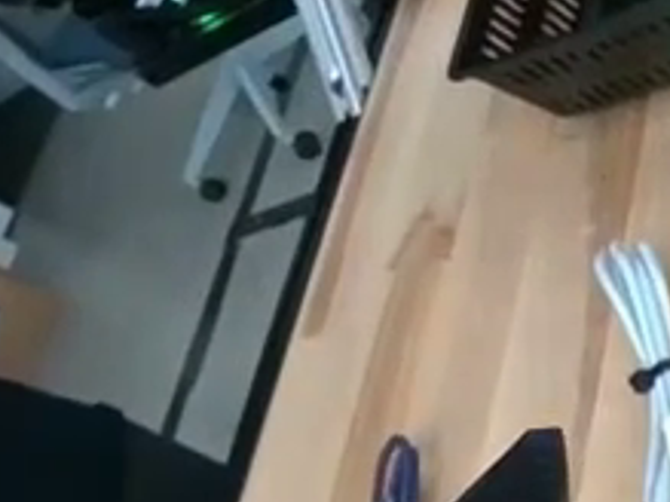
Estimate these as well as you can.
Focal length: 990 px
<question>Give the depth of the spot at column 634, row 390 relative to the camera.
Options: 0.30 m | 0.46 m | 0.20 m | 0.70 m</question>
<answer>0.30 m</answer>
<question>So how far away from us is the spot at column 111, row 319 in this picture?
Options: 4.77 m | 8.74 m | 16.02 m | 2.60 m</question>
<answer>2.60 m</answer>
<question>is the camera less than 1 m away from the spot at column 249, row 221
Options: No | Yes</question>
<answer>No</answer>
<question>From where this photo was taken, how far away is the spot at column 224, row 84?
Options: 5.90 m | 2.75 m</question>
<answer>2.75 m</answer>
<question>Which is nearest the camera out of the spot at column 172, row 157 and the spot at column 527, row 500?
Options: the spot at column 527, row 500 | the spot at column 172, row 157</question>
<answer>the spot at column 527, row 500</answer>
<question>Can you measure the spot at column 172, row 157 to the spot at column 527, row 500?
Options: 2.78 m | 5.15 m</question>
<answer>2.78 m</answer>
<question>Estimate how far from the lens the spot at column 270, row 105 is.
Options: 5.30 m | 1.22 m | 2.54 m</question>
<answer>2.54 m</answer>
